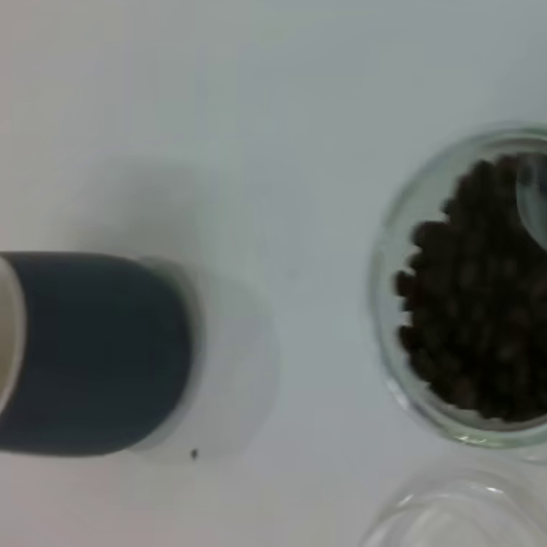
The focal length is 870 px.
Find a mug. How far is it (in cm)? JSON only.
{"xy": [58, 352], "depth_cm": 35.3}
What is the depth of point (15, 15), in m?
0.572
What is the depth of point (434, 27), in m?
0.364
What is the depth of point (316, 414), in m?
0.363
